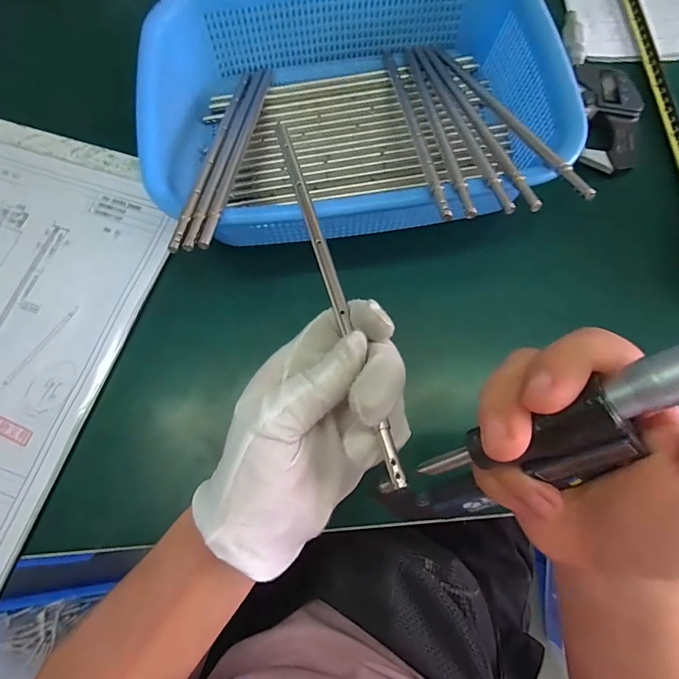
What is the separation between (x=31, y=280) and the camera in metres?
0.32

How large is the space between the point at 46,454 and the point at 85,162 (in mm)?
233

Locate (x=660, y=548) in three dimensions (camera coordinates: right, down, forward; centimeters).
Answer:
(11.6, 7.5, 15.6)

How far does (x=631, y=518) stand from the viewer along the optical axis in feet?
0.52

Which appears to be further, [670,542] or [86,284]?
[86,284]

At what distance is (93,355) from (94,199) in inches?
5.10

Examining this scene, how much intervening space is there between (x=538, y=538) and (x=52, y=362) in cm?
32.0

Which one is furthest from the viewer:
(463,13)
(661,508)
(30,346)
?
(463,13)

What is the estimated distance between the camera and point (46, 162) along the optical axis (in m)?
0.35

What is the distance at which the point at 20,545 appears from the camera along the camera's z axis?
0.900 feet

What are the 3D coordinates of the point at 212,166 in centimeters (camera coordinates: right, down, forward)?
(-8.4, -11.4, 27.9)

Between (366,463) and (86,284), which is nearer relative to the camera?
(366,463)

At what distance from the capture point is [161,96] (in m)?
0.30

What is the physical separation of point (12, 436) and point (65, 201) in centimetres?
18.1

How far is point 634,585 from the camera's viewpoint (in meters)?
0.17

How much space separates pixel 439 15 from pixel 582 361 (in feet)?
1.15

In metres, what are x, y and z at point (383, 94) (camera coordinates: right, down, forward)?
(0.037, -0.208, 0.355)

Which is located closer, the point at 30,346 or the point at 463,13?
the point at 30,346

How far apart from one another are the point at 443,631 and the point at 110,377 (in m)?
0.31

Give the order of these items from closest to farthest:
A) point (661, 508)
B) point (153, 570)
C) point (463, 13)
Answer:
point (661, 508) → point (153, 570) → point (463, 13)

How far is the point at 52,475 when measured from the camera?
287 mm

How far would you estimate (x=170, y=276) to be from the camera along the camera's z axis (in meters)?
0.33

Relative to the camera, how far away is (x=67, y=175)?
0.35m
